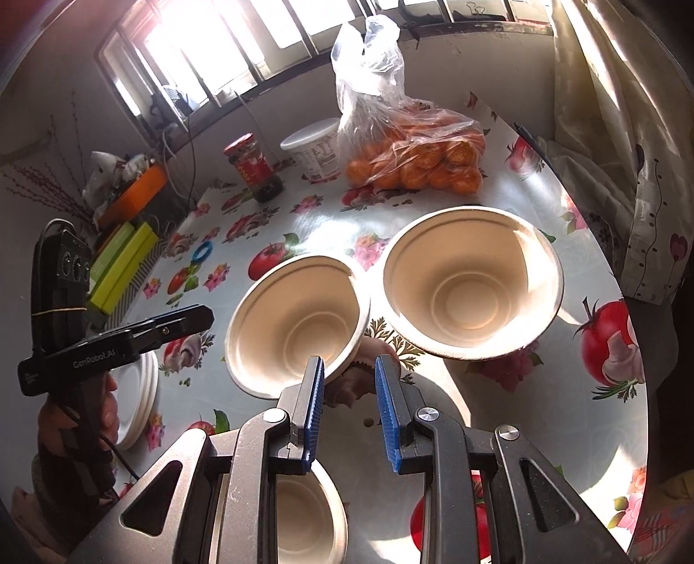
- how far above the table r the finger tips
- 7.5 centimeters
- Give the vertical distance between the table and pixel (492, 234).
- 3.8 centimeters
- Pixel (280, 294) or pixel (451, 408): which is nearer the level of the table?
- pixel (451, 408)
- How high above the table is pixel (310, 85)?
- 16.2 centimeters
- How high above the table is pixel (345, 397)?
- 0.0 centimeters
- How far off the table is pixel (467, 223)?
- 4.4 centimeters
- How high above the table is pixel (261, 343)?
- 2.4 centimeters
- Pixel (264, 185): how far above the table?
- 3.1 centimeters
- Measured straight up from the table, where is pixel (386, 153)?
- 5.1 centimeters
